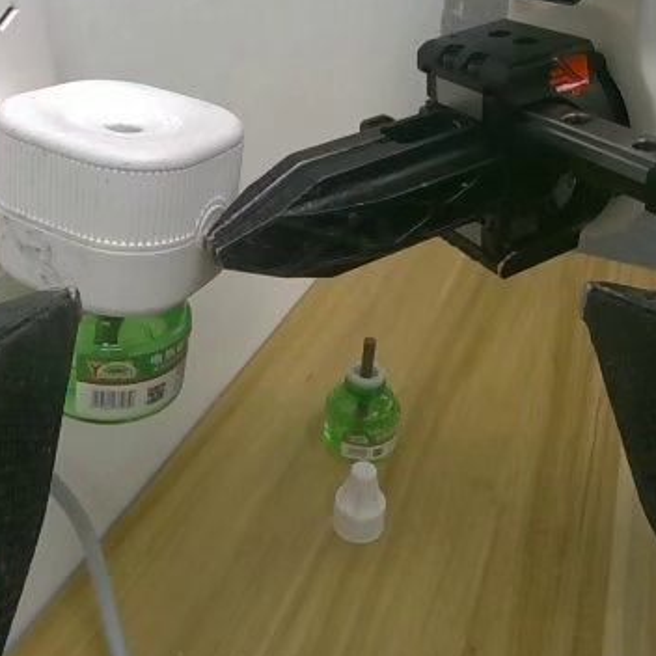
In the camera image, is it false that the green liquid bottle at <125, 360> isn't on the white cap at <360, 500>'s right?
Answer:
No.
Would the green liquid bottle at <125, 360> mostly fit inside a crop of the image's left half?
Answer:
Yes.
